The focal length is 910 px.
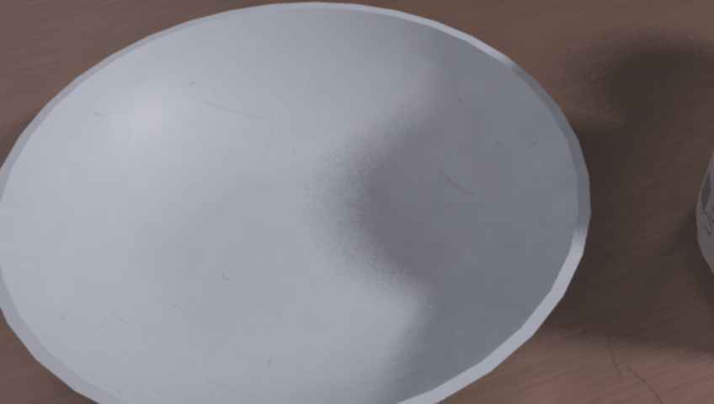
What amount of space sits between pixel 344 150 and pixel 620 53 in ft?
0.36

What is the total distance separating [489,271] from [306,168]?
0.07 m

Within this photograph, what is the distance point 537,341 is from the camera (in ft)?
0.79

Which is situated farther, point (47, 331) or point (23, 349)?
point (23, 349)

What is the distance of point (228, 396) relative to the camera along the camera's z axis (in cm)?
22.0

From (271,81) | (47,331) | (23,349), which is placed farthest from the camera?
(271,81)

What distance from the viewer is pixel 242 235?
26.5cm

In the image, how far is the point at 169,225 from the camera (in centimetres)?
26.9

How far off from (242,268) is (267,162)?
4.3 cm

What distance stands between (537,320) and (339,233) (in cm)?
7.9

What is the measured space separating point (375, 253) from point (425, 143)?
4.2 cm

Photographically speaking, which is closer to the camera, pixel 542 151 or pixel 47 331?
pixel 47 331

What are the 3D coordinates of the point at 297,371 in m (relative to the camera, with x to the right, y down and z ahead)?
(-0.015, 0.043, 0.232)

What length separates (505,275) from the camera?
0.24 metres

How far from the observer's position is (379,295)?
248mm

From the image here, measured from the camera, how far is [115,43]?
0.34 metres

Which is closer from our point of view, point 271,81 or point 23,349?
point 23,349

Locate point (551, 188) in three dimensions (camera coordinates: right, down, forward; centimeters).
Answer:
(5.2, -0.4, 24.2)

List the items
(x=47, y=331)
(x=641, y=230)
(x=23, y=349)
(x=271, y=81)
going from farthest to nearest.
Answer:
(x=271, y=81), (x=641, y=230), (x=23, y=349), (x=47, y=331)

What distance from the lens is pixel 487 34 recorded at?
33.4 centimetres

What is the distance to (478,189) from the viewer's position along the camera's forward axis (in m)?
0.26

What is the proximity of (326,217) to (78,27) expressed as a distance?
0.472ft

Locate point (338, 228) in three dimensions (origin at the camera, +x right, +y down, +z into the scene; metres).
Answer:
(-0.006, 0.008, 0.265)
